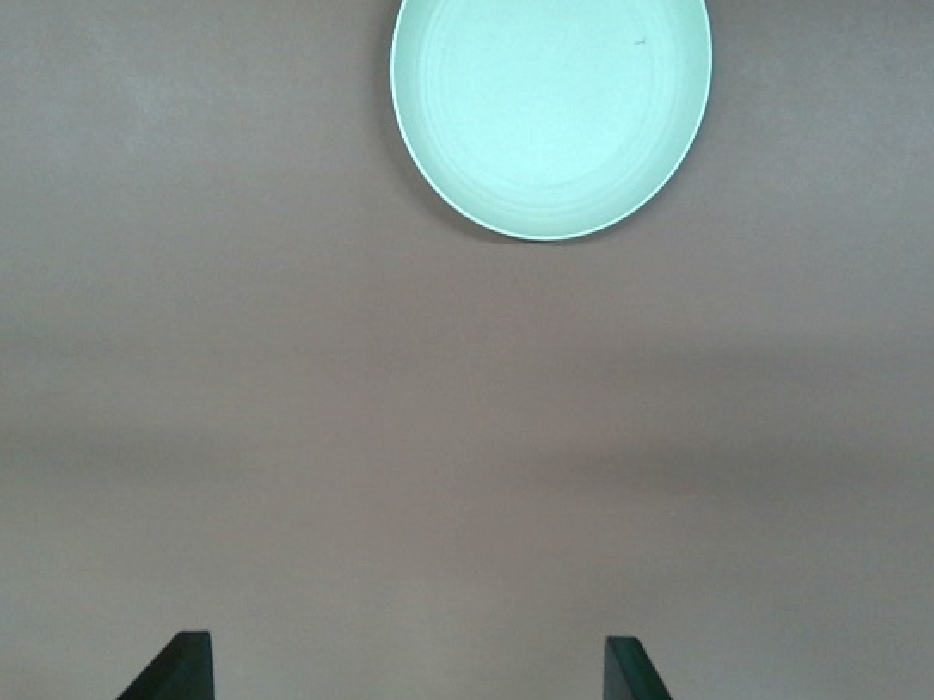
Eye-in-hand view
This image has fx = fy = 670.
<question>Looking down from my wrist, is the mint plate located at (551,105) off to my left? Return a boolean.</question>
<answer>false</answer>
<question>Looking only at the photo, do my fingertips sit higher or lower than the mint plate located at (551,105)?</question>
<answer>lower</answer>
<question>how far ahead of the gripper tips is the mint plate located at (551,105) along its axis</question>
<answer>0.361 m</answer>
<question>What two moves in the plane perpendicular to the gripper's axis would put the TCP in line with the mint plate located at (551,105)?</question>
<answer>0.083 m right, then 0.246 m up</answer>
